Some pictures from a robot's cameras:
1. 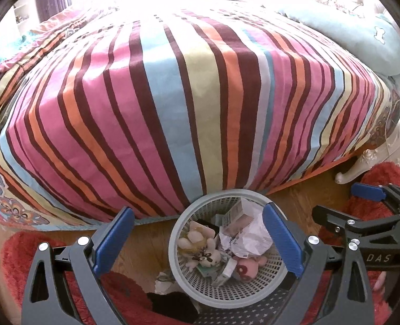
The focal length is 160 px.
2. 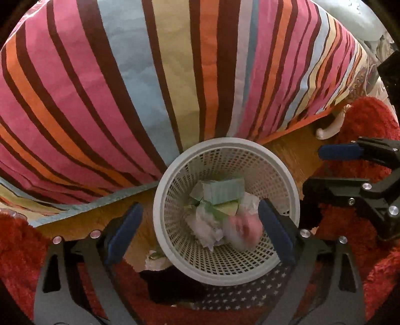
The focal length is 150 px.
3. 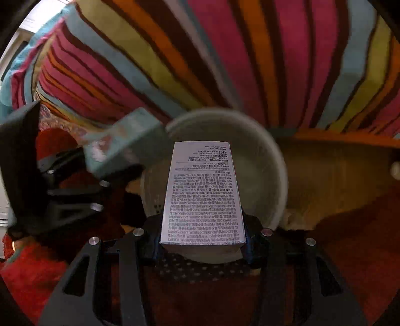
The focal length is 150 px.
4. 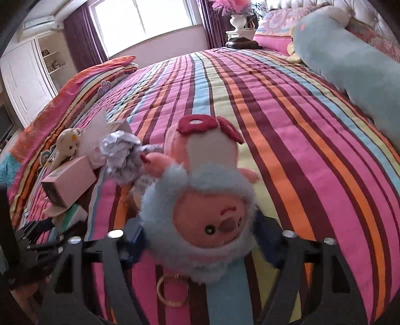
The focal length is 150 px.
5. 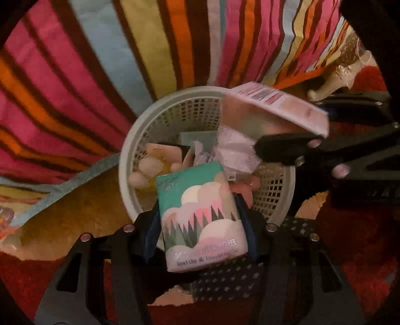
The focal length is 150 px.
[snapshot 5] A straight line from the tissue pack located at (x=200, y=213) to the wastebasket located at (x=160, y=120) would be 162mm long.
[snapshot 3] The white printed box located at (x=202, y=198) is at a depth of 94mm.
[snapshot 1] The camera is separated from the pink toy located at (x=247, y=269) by 277mm.
